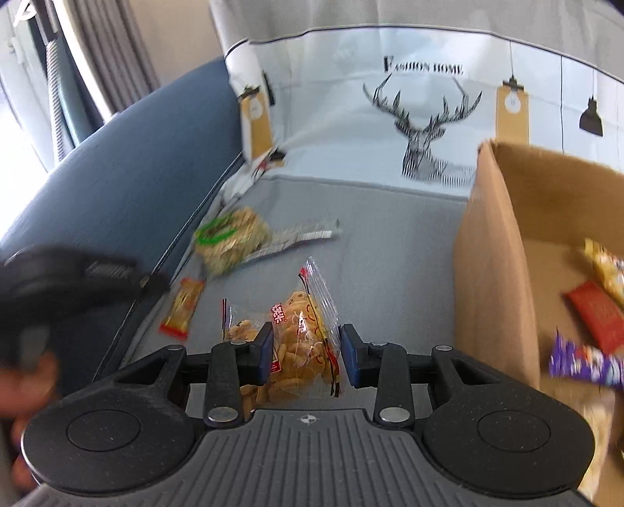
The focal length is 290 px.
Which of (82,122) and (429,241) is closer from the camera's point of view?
(429,241)

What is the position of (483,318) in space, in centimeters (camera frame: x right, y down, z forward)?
(11.0, 3.6, 15.9)

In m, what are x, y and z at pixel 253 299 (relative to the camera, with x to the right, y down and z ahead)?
(-0.055, 0.038, 0.284)

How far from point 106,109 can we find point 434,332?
78.2 centimetres

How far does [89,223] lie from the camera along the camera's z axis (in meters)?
0.20

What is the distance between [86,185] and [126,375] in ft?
0.78

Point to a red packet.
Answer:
[597, 315]

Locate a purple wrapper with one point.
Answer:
(581,363)

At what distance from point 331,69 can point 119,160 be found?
351mm

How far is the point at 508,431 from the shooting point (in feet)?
0.14

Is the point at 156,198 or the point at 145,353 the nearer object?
the point at 145,353

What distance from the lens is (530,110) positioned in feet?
1.04

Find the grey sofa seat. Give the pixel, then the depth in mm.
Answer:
[390, 249], 297 mm

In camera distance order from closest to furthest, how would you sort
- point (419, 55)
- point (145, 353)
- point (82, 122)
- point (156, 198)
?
point (145, 353) → point (156, 198) → point (419, 55) → point (82, 122)

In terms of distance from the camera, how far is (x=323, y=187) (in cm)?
37.7

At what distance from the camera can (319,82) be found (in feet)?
1.37

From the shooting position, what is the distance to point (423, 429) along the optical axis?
0.167 ft

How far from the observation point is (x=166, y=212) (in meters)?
0.29

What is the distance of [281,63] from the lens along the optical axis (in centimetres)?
41.5

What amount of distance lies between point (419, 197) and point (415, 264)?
10.7cm

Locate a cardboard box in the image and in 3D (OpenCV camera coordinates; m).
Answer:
[503,249], at (0.109, -0.007, 0.137)
